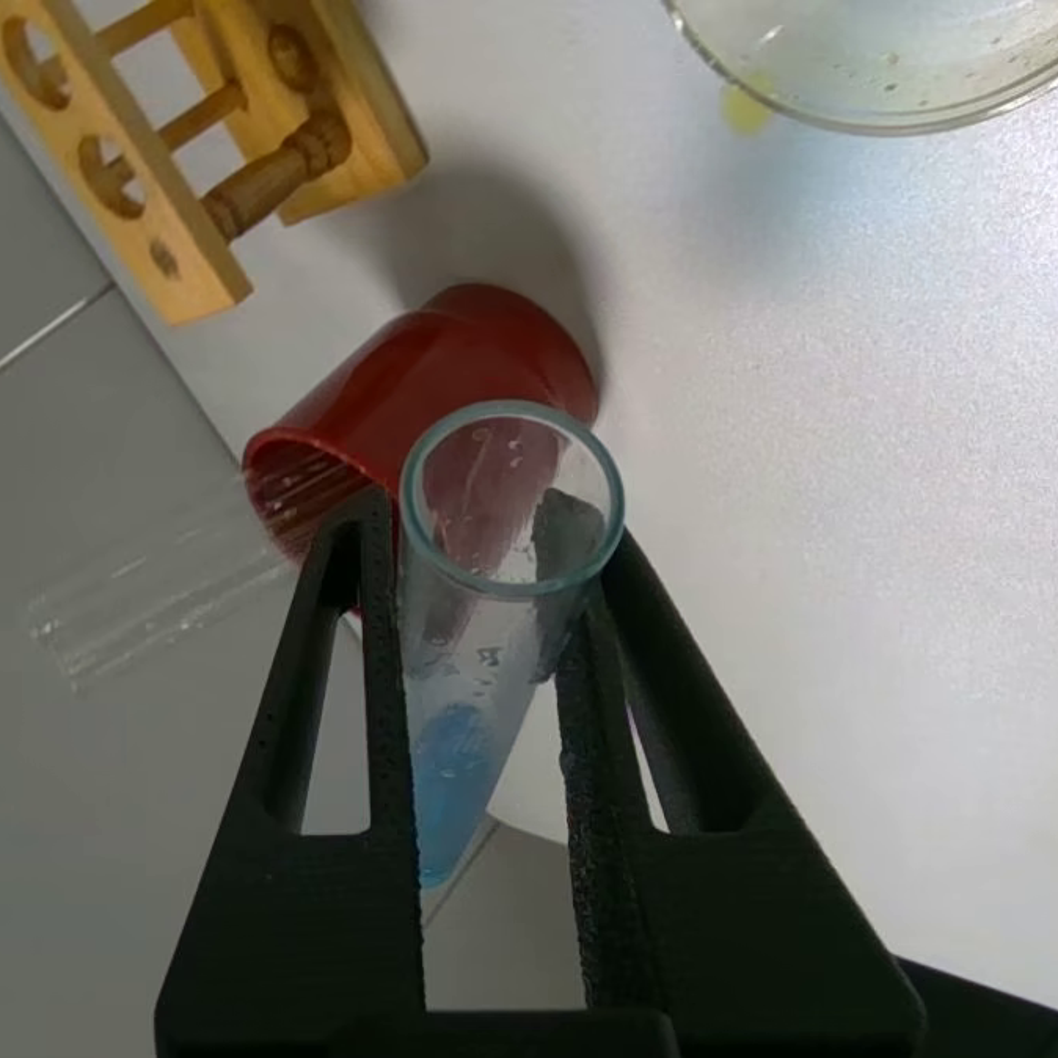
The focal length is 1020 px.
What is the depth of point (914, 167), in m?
0.221
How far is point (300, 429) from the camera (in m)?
0.281
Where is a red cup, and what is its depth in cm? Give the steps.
Pixel: (477, 347)
Endpoints: (245, 482), (567, 333)
Size in the image = sqrt((567 - 245)**2 + (482 - 333)**2) = 355 px
True size ~ 11.0 cm
Distance from the camera = focal length * true size / size in the image = 1020 * 11.0 / 355 = 31.6 cm
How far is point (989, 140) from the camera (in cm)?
20.8
